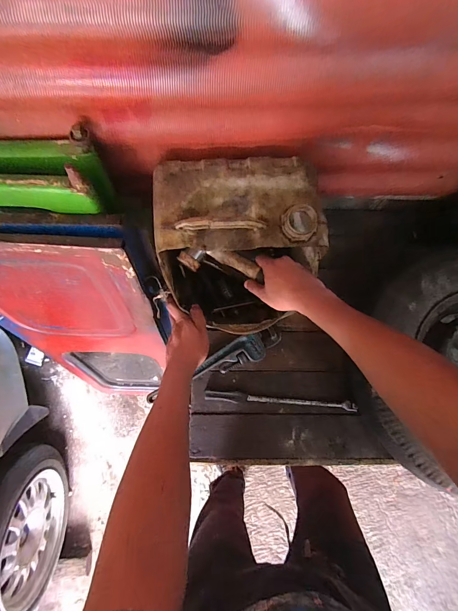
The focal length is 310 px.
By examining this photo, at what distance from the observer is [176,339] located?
543 mm

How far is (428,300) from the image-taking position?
2.095 ft

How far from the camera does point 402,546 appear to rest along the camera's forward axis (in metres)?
1.282

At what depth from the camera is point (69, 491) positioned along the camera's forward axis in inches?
52.42

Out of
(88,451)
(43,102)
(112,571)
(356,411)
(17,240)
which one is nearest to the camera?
(112,571)

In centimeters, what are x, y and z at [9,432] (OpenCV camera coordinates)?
(-70.8, 40.9, 100.7)

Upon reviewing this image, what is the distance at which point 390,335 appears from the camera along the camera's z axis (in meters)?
0.365

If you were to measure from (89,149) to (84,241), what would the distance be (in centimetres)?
13.5

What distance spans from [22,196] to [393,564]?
5.735ft

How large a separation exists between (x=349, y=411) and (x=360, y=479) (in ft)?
2.675

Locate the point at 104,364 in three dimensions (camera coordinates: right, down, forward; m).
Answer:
(-0.599, 0.286, 1.504)

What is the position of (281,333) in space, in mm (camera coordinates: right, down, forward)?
(126, 66, 749)

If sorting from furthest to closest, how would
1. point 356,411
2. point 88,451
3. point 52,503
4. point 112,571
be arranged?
point 88,451 > point 52,503 > point 356,411 > point 112,571

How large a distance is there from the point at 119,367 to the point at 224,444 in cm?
94.9

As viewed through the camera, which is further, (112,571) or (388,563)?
(388,563)

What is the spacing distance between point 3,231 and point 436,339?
81.7 cm

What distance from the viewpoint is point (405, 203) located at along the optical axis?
2.533 ft

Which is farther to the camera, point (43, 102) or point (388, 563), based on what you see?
point (388, 563)

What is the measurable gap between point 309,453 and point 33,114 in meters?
0.808

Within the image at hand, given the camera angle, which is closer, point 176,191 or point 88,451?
point 176,191

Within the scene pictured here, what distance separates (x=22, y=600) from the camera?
1.019 meters

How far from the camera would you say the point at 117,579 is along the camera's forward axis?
10.68 inches

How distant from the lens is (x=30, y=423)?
1120 millimetres
